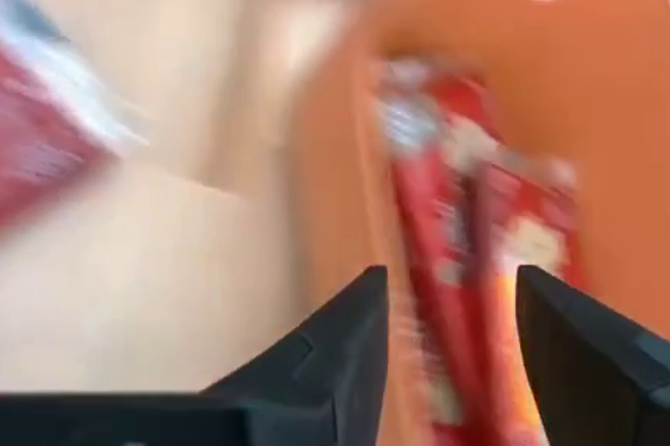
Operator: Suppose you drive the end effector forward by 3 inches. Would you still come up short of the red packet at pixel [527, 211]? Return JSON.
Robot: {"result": true}
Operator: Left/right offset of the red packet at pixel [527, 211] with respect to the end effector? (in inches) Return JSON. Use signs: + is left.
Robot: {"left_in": -1.7}
